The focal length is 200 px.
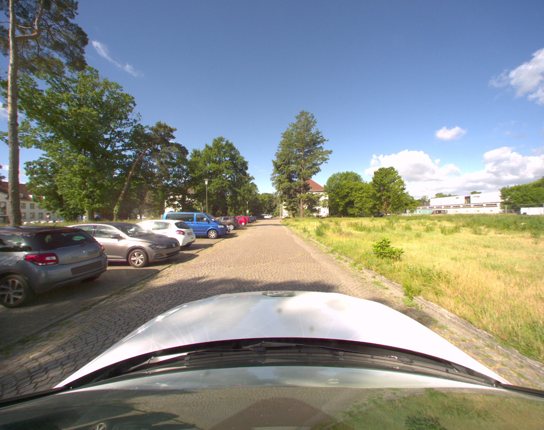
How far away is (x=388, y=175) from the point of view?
143 feet

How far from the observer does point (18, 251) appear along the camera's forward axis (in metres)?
3.90

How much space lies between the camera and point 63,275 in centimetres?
412

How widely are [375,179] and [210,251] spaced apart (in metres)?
43.9

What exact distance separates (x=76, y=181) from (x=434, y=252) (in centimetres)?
4632

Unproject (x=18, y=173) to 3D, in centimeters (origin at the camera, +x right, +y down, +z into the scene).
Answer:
(-1728, -267, 1368)

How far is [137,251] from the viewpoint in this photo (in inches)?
260

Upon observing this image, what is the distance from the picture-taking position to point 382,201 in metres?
45.2

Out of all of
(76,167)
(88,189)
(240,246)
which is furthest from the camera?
(88,189)

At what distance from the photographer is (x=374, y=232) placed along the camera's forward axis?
46.6 feet

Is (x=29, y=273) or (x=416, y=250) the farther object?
(x=416, y=250)

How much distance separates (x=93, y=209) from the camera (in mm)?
34730

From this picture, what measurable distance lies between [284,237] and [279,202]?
44441 mm

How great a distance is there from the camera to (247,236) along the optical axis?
622 inches

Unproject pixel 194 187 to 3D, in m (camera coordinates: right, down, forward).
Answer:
(-23.45, -7.58, 58.84)

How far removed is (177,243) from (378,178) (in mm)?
45171

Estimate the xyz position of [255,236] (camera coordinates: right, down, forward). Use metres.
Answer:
(-1.46, 1.65, 14.85)

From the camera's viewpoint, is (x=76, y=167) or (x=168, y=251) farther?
(x=76, y=167)

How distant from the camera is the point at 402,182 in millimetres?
42134

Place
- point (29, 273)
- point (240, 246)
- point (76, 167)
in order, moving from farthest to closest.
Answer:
point (76, 167) > point (240, 246) > point (29, 273)

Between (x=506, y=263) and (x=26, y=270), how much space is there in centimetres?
1109

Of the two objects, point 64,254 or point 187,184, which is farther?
point 187,184

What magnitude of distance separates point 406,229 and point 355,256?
10075 millimetres
